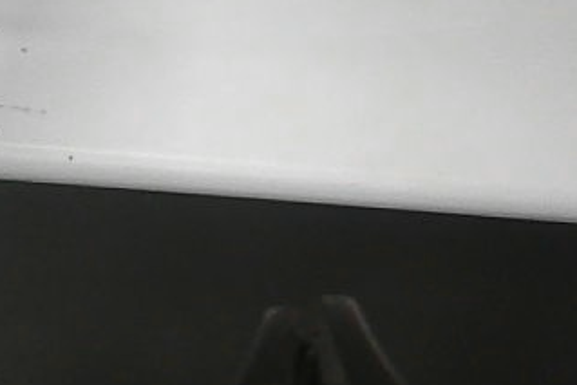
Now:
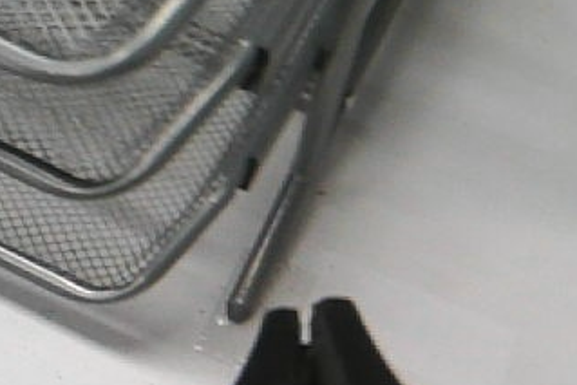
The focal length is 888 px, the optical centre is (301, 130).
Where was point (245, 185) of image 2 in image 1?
out of view
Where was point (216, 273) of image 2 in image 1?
out of view
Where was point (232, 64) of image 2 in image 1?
out of view
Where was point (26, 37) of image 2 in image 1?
out of view
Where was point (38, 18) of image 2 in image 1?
out of view
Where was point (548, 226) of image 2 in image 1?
out of view
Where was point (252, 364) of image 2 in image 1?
on the gripper
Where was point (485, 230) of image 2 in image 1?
out of view
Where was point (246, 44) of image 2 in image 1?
out of view
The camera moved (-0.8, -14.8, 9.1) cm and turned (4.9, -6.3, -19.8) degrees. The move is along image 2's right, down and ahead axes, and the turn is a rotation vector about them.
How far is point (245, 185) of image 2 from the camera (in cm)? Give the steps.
Match in image 1: out of view, so can't triangulate
Depth by eye ≈ 26.5 cm
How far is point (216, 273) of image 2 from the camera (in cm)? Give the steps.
Match in image 1: out of view, so can't triangulate
Depth by eye ≈ 32.4 cm
